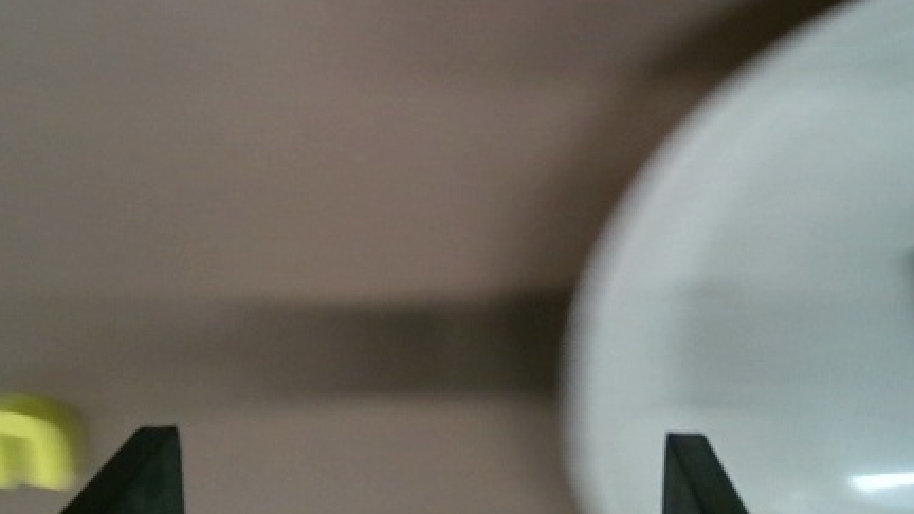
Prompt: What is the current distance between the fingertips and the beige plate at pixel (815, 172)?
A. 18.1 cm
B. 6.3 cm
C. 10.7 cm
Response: C

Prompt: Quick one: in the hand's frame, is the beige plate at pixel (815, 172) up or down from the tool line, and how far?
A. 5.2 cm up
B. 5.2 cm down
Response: A

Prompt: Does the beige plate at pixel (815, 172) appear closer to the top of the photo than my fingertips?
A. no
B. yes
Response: B

